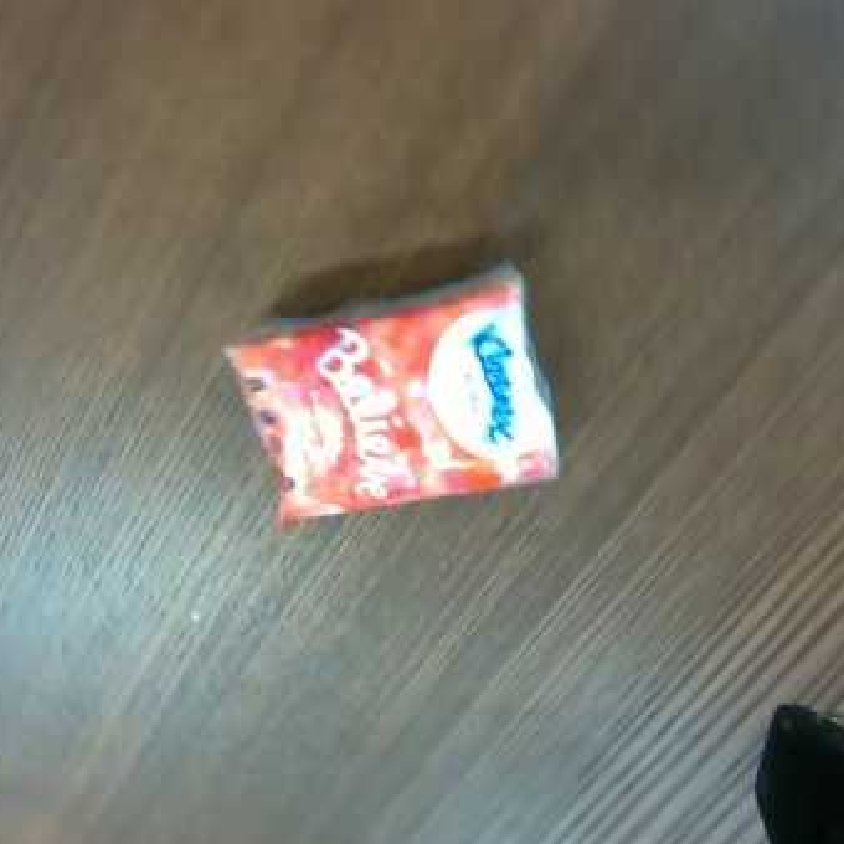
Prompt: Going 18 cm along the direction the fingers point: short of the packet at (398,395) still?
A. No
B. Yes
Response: A

